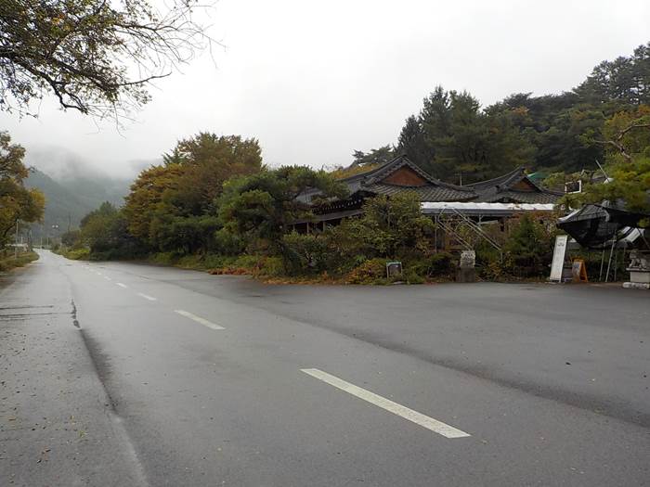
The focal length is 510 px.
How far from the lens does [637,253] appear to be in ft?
51.7

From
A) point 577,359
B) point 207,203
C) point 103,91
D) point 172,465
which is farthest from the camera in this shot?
point 207,203

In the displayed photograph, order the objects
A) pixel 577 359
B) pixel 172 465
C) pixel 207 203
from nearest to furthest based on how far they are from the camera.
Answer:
pixel 172 465 → pixel 577 359 → pixel 207 203

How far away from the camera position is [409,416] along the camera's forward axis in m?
3.87

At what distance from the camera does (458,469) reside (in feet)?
9.66

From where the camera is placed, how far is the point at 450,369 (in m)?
5.41

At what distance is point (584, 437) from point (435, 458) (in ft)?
3.78

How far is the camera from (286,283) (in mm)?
18688

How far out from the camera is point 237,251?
110 ft

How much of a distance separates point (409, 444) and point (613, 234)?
57.6 feet

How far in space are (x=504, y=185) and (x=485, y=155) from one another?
11.4 metres

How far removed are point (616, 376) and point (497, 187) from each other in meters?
30.3

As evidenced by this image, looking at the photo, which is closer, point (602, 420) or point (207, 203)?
point (602, 420)

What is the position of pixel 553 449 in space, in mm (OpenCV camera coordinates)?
(1457, 1312, 3230)

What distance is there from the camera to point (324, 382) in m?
4.86

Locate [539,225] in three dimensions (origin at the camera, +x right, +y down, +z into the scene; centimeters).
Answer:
(830, -68, 1967)

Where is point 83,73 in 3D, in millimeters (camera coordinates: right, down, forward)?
(-3262, -2292, 6844)

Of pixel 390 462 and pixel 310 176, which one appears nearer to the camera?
pixel 390 462

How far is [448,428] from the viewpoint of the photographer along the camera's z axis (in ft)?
11.9

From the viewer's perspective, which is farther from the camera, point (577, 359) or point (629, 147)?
point (629, 147)

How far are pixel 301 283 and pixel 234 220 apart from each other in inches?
151

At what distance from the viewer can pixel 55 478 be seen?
114 inches

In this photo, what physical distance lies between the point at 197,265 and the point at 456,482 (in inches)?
1350
